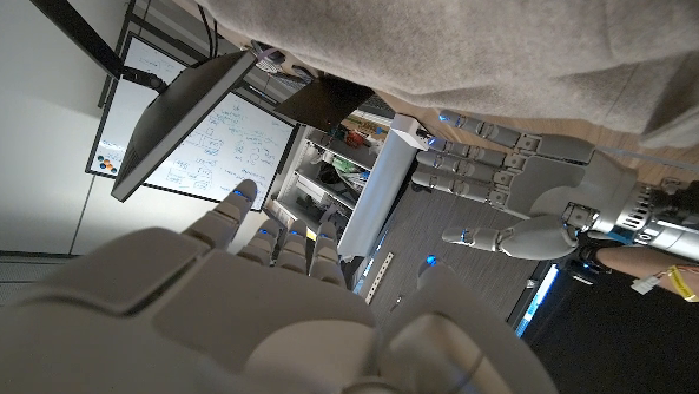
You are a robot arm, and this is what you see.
Q: nearer the camera? the coat at (x=462, y=45) or pixel (x=48, y=81)
Answer in a sentence.
A: Between the coat at (x=462, y=45) and pixel (x=48, y=81), the one closer to the camera is the coat at (x=462, y=45).
Q: Which of pixel (x=195, y=205) or pixel (x=131, y=8) is the shorter distance from the camera? Answer in a sentence.
A: Checking pixel (x=195, y=205) against pixel (x=131, y=8), the one with less depth is pixel (x=131, y=8).
Q: depth of pixel (x=401, y=13)
Answer in a sentence.
A: The camera's distance to pixel (x=401, y=13) comes out to 17.3cm.
